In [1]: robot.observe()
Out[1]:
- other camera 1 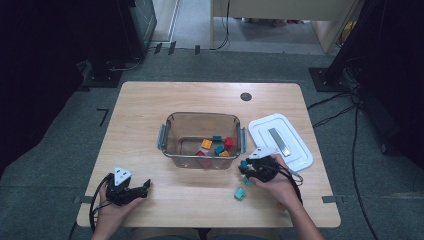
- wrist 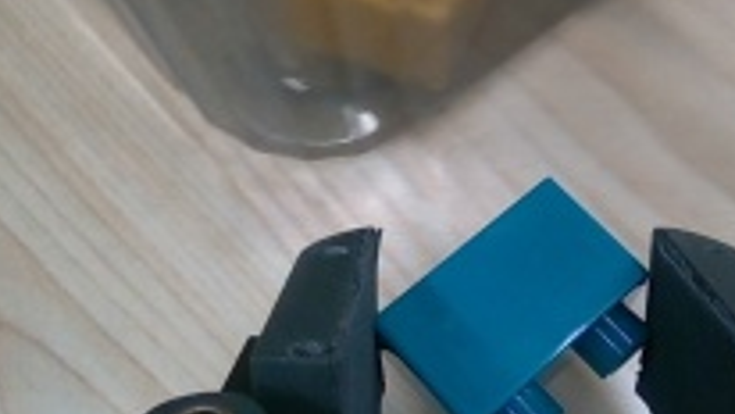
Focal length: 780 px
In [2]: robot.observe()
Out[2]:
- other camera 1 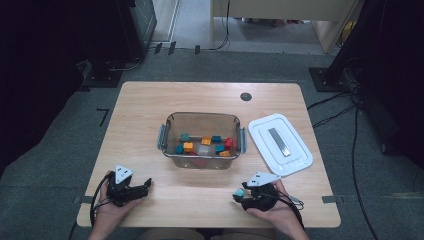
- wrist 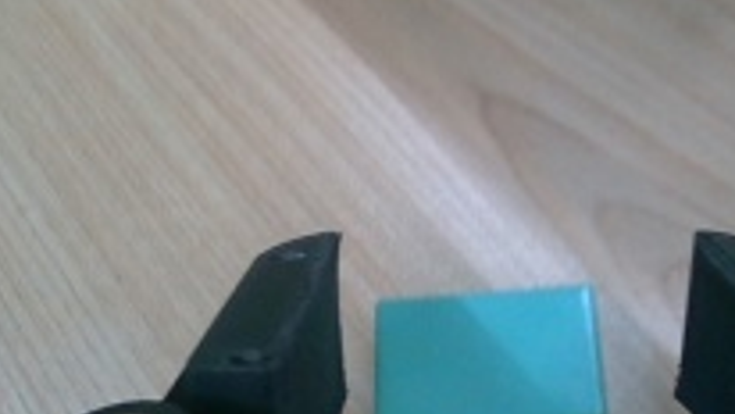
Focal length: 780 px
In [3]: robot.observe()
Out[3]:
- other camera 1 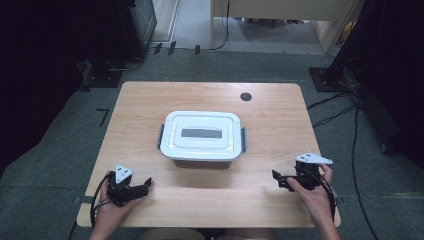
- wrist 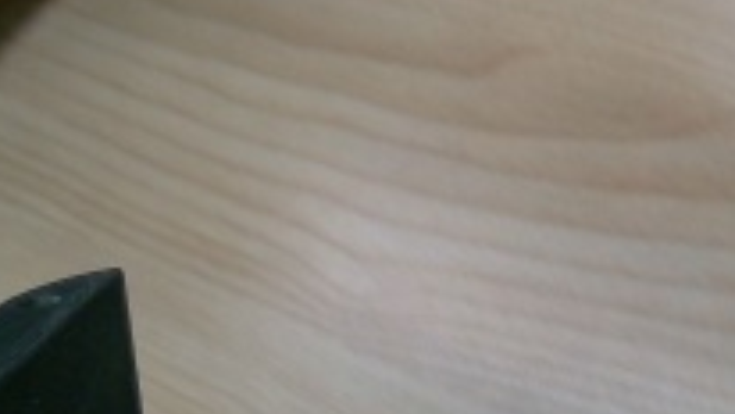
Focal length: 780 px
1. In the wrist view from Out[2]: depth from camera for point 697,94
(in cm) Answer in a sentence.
Point 697,94 sits 13.4 centimetres from the camera.
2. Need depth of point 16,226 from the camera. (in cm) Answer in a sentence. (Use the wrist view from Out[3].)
In camera coordinates, point 16,226 has a depth of 18.9 centimetres.
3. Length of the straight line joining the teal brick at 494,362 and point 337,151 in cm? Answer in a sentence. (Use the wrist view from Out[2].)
The actual distance between the teal brick at 494,362 and point 337,151 is close to 5.6 centimetres.
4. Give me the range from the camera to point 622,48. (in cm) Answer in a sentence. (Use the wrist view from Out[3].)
Measured from the camera, point 622,48 is 18.1 centimetres away.
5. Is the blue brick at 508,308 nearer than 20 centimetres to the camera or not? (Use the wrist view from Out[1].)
Yes.
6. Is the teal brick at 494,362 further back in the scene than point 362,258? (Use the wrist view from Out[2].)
No.
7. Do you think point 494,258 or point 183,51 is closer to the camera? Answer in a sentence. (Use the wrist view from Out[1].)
When point 494,258 and point 183,51 are compared by distance to the camera, the closer is point 494,258.
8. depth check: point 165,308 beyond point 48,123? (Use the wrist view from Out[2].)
No.
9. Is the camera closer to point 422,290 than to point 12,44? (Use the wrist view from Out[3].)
Yes.
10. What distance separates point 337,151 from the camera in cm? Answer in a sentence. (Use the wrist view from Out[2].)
Point 337,151 sits 14.6 centimetres from the camera.
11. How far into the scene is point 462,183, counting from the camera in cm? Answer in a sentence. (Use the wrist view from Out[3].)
The range from the camera to point 462,183 is 17.1 centimetres.
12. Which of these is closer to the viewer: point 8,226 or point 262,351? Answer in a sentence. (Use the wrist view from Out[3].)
Of point 8,226 and point 262,351, nearest the camera position is point 262,351.
